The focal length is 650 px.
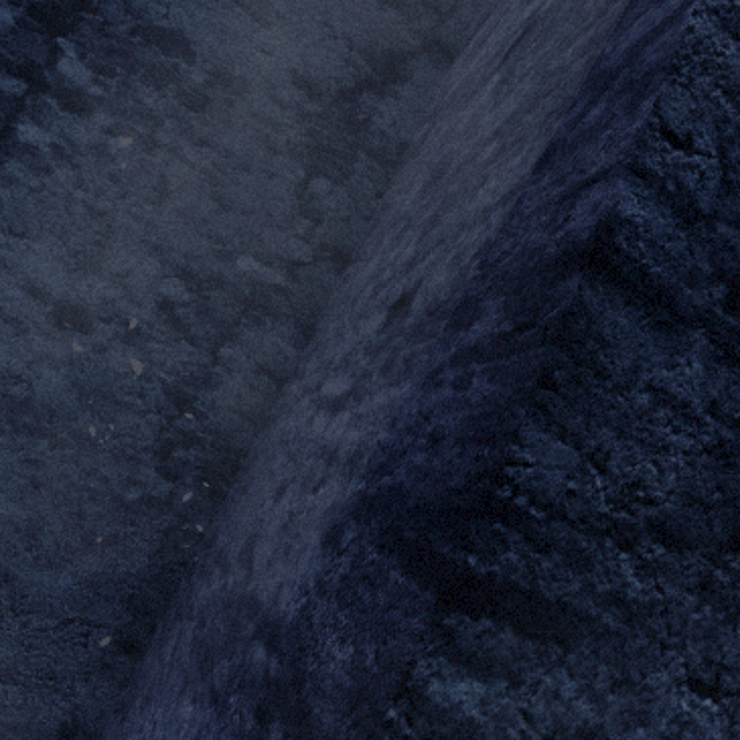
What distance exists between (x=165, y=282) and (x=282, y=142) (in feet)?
3.46

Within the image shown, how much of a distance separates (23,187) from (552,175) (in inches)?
108

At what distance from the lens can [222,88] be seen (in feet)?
11.8

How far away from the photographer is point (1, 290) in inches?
121

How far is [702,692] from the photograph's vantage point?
3.66ft

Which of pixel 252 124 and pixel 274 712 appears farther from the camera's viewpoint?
pixel 252 124

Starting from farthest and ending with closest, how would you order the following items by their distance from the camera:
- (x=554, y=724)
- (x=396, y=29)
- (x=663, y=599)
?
(x=396, y=29) → (x=663, y=599) → (x=554, y=724)

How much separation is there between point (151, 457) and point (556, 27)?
2.53 meters

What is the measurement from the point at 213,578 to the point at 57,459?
110 cm

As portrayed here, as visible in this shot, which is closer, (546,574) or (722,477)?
(546,574)

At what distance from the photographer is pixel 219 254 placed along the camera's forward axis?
3.47m

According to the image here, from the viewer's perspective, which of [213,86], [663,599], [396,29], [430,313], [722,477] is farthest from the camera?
[396,29]

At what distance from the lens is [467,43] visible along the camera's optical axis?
3.94 metres

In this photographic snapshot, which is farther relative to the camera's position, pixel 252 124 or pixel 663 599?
pixel 252 124

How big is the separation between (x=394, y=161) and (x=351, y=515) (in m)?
2.86

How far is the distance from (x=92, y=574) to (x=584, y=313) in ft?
9.10

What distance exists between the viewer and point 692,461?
1.17 m

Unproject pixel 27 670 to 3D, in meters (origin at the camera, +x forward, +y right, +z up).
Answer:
(2.89, -1.57, -1.38)

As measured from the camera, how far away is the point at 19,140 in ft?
10.5

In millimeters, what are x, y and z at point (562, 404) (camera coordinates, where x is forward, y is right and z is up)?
(1089, 320, -59)

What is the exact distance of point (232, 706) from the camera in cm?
157

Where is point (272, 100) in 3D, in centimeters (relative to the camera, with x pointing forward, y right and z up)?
(370, -55, 152)

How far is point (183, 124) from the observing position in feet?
11.5
